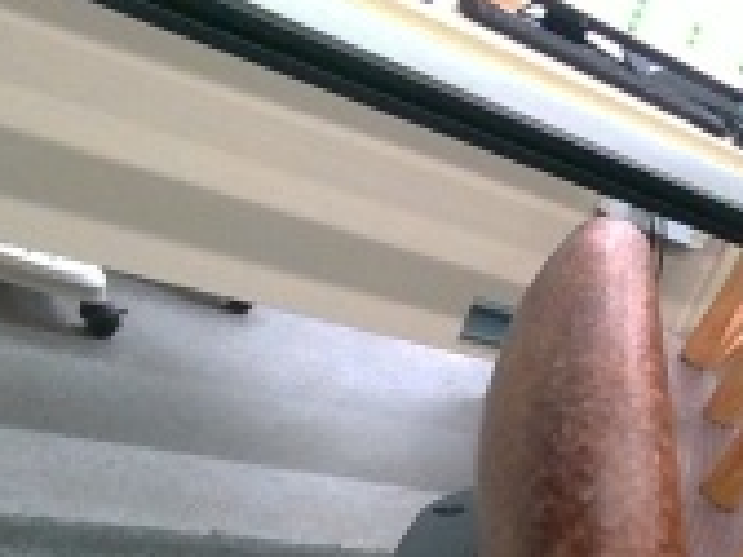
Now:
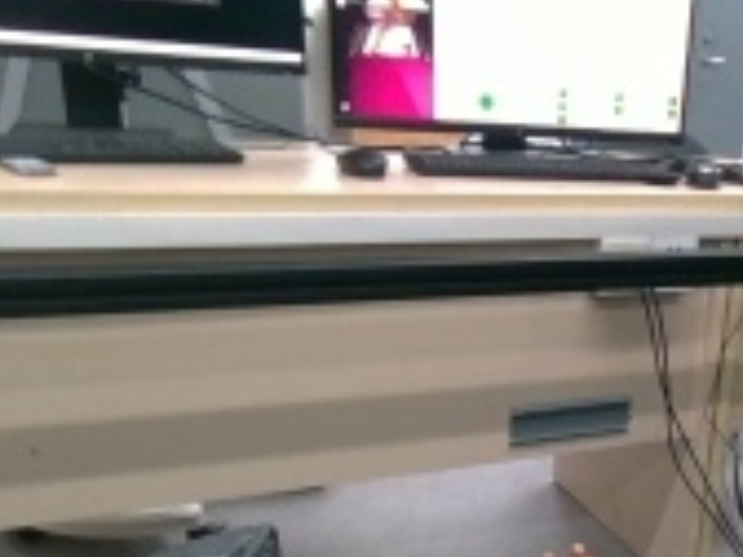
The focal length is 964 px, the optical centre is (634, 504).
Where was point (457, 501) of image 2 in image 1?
[380, 380]
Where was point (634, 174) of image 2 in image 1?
[686, 111]
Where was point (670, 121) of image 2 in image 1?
[737, 76]
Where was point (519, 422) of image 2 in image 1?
[478, 315]
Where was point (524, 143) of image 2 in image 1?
[583, 38]
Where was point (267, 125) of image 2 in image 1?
out of view
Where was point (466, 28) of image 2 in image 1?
out of view
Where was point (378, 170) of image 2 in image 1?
out of view
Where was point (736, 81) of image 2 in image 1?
out of view
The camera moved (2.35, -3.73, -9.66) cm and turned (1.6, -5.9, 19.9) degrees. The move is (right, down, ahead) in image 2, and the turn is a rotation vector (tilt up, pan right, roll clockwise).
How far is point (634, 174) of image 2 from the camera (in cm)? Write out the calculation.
Same point in image 1: (686, 111)
Lens distortion: small
Without the rotation = (686, 111) rotated by (-1.6, 5.9, -19.9) degrees = (651, 129)
Shift in y = 129 - 174 = -45 px
Pixels from centre = 129 - 504 = -375 px
Depth = (focal length * move down - pixels from centre * move ahead) / shift = (964 * (-3.73) - (-375) * (-9.66)) / (-45) = (-3595.72 - 3622.5) / (-45) = -7218.22 / (-45) = 160.4 cm
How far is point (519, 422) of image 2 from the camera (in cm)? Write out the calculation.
Same point in image 1: (478, 315)
Lens distortion: small
Without the rotation = (478, 315) rotated by (-1.6, 5.9, -19.9) degrees = (528, 391)
Shift in y = 391 - 422 = -31 px
Pixels from centre = 391 - 504 = -113 px
Depth = (focal length * move down - pixels from centre * move ahead) / shift = (964 * (-3.73) - (-113) * (-9.66)) / (-31) = (-3595.72 - 1091.58) / (-31) = -4687.3 / (-31) = 151.2 cm
